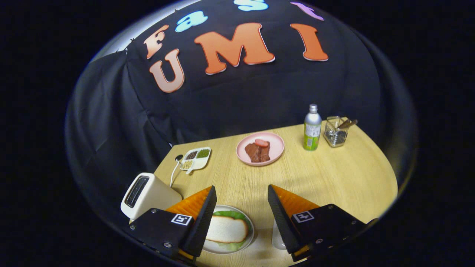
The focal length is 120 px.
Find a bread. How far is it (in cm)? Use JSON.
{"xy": [225, 226], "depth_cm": 22.6}
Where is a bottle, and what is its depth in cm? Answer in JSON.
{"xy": [312, 118], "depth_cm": 33.3}
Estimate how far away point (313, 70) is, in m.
0.422
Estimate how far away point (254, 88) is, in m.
0.557
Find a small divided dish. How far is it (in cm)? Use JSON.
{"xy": [193, 161], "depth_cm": 53.2}
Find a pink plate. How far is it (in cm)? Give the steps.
Pixel: (268, 136)
Edge pixels: (236, 149), (283, 149)
Apparent size = 283 - 236 = 47 px
True size ≈ 20.1 cm
Distance from the camera = focal length · true size / apparent size = 120 · 20.1 / 47 = 51.3 cm
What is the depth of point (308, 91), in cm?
50.3
